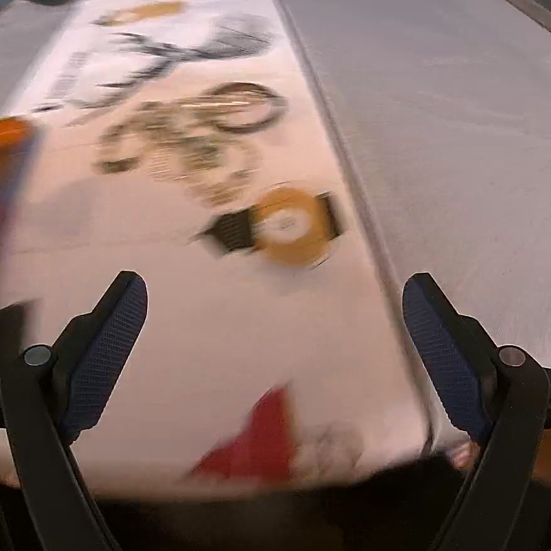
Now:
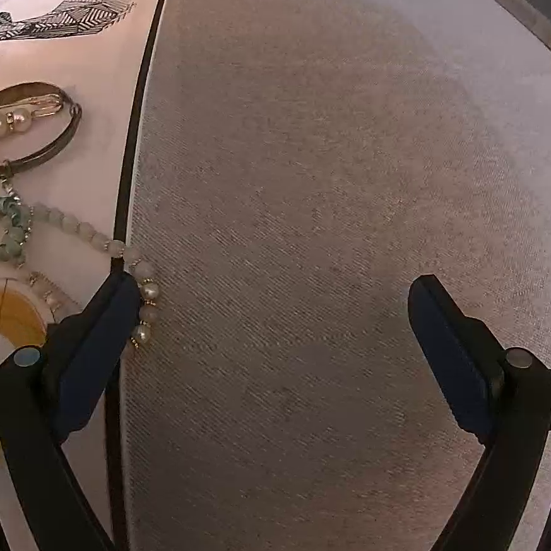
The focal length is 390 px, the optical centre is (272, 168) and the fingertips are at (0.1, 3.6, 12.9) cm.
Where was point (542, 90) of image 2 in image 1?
[549, 62]
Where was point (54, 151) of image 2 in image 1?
[275, 118]
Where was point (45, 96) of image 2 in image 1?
[250, 91]
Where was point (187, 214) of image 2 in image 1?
[375, 146]
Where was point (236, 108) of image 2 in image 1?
[374, 93]
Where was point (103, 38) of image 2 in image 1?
[266, 56]
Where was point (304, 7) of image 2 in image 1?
[386, 26]
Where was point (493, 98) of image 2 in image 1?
[517, 71]
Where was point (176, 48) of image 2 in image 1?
[323, 60]
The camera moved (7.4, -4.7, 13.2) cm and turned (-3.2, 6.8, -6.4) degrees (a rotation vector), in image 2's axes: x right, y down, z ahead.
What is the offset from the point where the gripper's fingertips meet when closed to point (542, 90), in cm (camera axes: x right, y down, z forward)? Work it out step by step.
Match in image 1: (549, 62)
Lens distortion: too large to triangulate
Estimated depth ≈ 24.3 cm
Right of the camera ≈ 20.8 cm
Down from the camera ≈ -6.0 cm
Offset = (right, down, depth) - fingertips = (20.8, -6.0, 24.3) - (0.1, 3.6, 12.9) = (20.7, -9.6, 11.4) cm
Is that point where the fingertips would close? no
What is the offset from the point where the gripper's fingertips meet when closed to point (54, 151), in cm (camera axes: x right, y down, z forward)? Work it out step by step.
Match in image 1: (275, 118)
Lens distortion: too large to triangulate
Estimated depth ≈ 15.8 cm
Right of the camera ≈ -10.0 cm
Down from the camera ≈ -0.8 cm
Offset = (right, down, depth) - fingertips = (-10.0, -0.8, 15.8) - (0.1, 3.6, 12.9) = (-10.1, -4.4, 2.9) cm
Is that point where the fingertips would close? no
